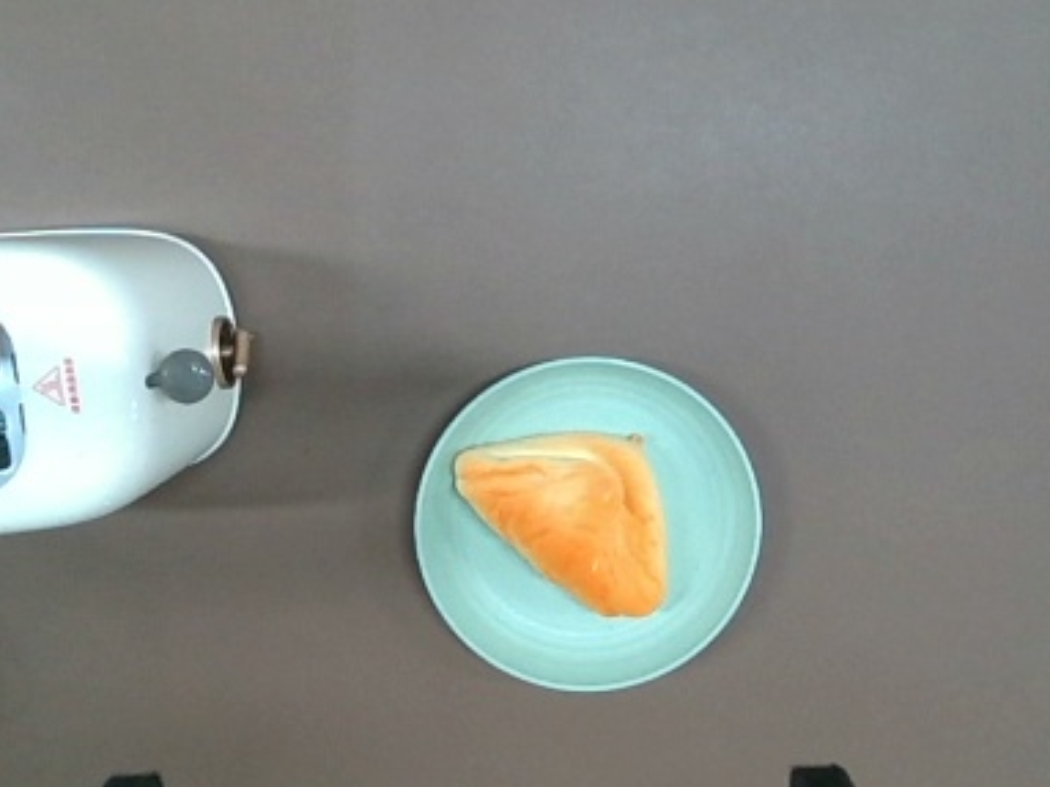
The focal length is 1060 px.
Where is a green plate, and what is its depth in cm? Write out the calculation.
Location: (497, 601)
Edge pixels: (468, 644), (709, 403)
Size in the image = √((709 − 468)² + (644 − 403)²) = 341 px
Real size ≈ 19.9 cm
Distance from the camera = focal length × real size / size in the image = 1060 × 19.9 / 341 = 61.9 cm
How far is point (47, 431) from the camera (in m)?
0.46
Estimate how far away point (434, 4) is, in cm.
58.5
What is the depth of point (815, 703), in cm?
65.5
